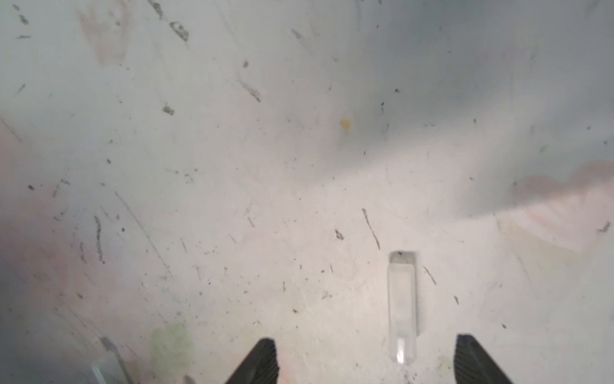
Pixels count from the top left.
Operator: What's the distance from my viewpoint to the loose protective cap at pixel x=402, y=307? Give it in m. Leave out the unit.
Robot: 0.140
Operator: From the camera's point of view, is the surface at x=7, y=57 or the surface at x=331, y=116 farther away?
Robot: surface at x=7, y=57
Operator: what is distance of the surface at x=303, y=94 to the camera
Give it in m. Leave out the unit.
Robot: 0.123
Operator: I'd like the distance from the camera to the surface at x=262, y=381. Give it in m. Leave out the unit.
Robot: 0.087
Operator: I'd like the distance from the camera to the surface at x=595, y=305. Give it in m. Leave out the unit.
Robot: 0.109
